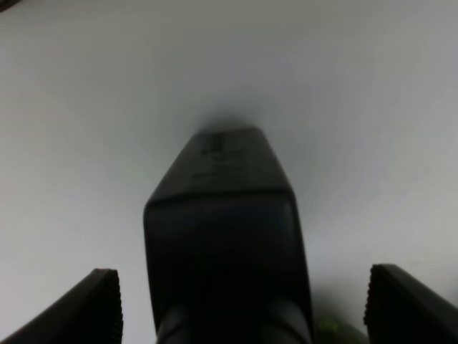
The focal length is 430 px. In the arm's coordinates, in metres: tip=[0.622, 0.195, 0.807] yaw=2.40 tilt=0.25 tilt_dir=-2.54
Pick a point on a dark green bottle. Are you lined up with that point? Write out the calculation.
Dark green bottle: pixel (225, 208)
Going straight down, the gripper lands at: (231, 218)
Error right in the picture ≈ -0.007 m
Error up in the picture ≈ 0.028 m
Picture right, in the arm's axes = (cos(yaw), sin(yaw)) = (cos(2.40), sin(2.40)) = (-0.737, 0.675)
Picture up, in the arm's axes = (-sin(yaw), cos(yaw)) = (-0.675, -0.737)
Move = error right × picture right + error up × picture up = -0.007 × (-0.737, 0.675) + 0.028 × (-0.675, -0.737) = (-0.014, -0.025) m
Target = tip + move = (0.622, 0.195) + (-0.014, -0.025) = (0.608, 0.170) m
Length of the move = √((-0.014)² + (-0.025)²) = 0.029 m
Lined up (within 0.02 m)? 0.029 ≥ 0.02, so no
